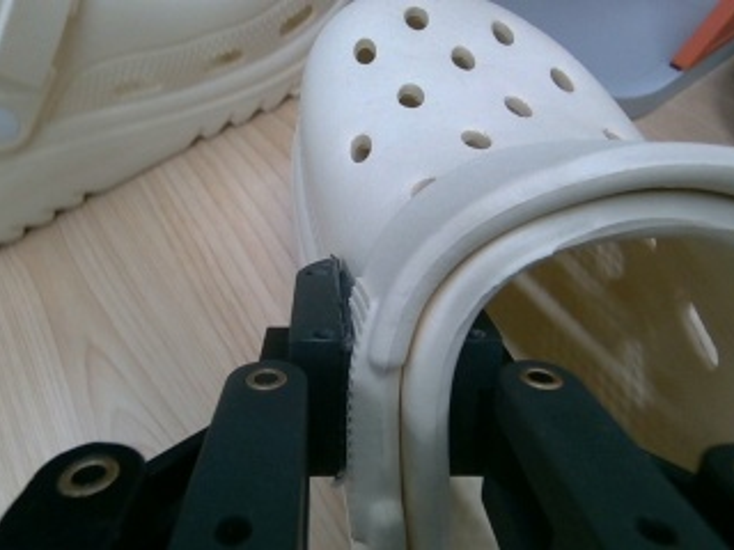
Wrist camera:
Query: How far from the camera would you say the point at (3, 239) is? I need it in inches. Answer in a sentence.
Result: I'd say 8 inches.
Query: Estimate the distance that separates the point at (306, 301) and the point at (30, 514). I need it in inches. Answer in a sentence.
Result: I get 2 inches.
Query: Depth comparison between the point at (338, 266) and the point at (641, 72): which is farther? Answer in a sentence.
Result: That's the point at (641, 72).
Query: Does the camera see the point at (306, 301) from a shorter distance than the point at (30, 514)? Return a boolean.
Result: false
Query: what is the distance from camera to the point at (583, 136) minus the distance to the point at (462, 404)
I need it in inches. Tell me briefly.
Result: About 1 inch.
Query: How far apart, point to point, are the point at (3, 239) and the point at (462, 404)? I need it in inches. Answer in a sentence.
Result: I get 9 inches.
